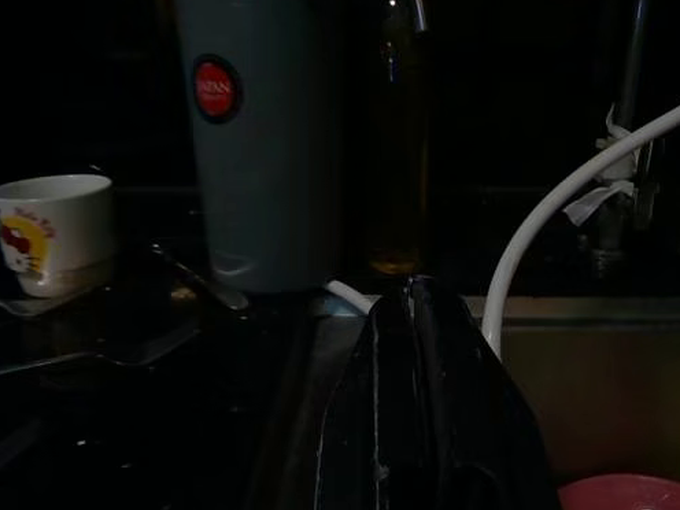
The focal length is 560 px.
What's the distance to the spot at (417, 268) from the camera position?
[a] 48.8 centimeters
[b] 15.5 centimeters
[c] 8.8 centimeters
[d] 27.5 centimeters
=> a
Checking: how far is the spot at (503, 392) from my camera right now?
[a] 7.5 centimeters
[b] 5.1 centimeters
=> a
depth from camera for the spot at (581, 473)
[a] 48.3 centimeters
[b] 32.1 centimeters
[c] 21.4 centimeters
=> a
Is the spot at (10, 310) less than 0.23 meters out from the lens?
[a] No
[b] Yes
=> a
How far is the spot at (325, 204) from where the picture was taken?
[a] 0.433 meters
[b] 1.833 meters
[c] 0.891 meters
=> a
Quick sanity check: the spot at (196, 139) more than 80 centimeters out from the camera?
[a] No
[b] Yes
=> a
